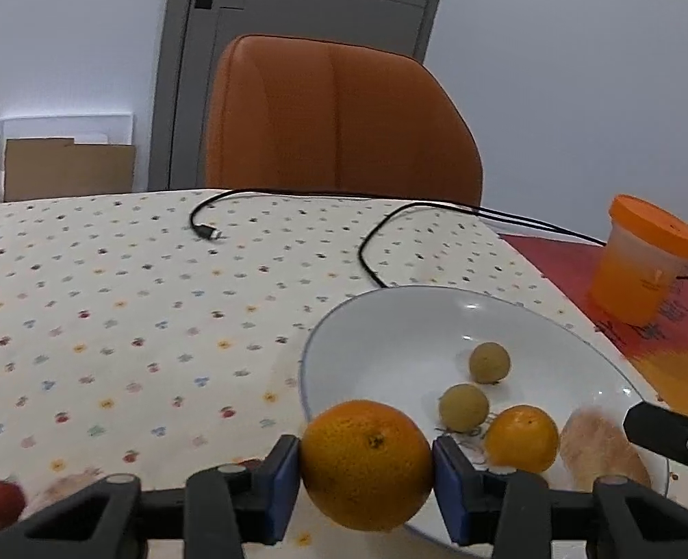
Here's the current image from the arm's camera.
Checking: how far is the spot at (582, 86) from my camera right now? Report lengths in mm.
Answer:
approximately 1024 mm
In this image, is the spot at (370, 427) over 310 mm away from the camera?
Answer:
nope
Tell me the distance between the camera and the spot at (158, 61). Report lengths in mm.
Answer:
approximately 1396 mm
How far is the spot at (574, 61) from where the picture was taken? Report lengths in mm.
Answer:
approximately 1040 mm
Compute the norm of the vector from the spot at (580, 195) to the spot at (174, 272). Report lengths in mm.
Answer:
approximately 980 mm
